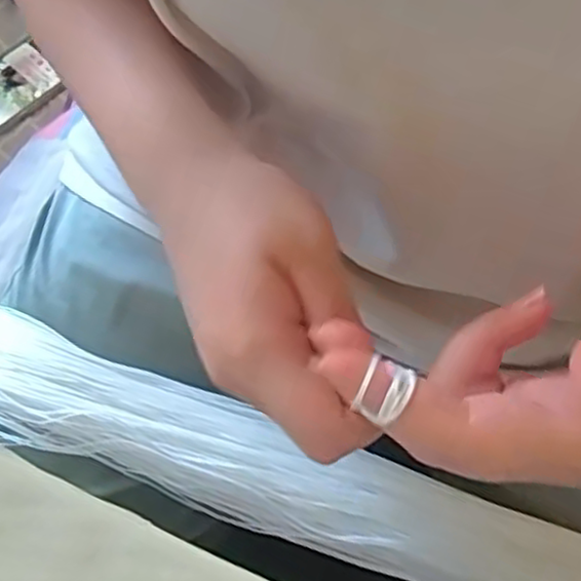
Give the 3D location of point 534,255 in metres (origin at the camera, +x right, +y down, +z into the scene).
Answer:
(0.093, -0.015, 0.277)

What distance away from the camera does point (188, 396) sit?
1.209 feet

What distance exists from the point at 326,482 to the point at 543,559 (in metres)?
0.101

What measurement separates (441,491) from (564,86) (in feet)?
0.660

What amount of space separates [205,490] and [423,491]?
10.3 cm

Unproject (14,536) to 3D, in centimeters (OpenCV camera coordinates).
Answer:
(-5.7, 5.0, 15.2)

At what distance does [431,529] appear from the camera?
0.345 m

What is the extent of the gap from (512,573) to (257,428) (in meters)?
0.130

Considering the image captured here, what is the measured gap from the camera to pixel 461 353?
0.244m

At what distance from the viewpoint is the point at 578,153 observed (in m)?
0.245

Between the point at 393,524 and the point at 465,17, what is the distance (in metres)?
0.227

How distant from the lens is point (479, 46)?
23.9cm

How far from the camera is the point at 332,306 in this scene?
0.809 feet

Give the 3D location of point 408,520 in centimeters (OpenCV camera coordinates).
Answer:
(5.3, 10.3, 34.5)

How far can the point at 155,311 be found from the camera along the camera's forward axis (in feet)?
1.243

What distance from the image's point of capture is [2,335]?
37.8cm

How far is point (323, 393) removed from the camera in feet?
0.789

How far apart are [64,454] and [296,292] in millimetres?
183
